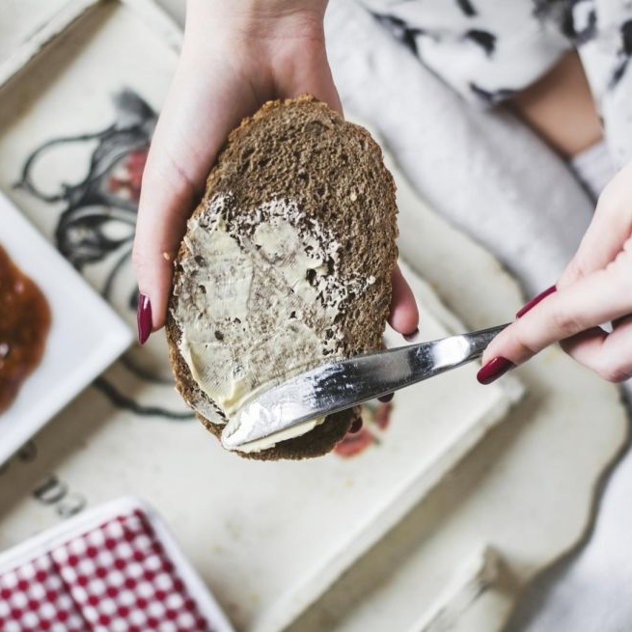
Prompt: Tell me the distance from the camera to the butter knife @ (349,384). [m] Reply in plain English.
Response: The camera is 0.461 metres from the butter knife @ (349,384).

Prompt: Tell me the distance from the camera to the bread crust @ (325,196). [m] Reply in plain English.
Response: The camera is 0.480 metres from the bread crust @ (325,196).

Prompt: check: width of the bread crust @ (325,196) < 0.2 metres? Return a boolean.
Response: True

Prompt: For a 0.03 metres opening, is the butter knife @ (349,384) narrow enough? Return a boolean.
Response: True

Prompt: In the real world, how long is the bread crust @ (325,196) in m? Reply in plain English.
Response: It comes to about 0.143 metres.

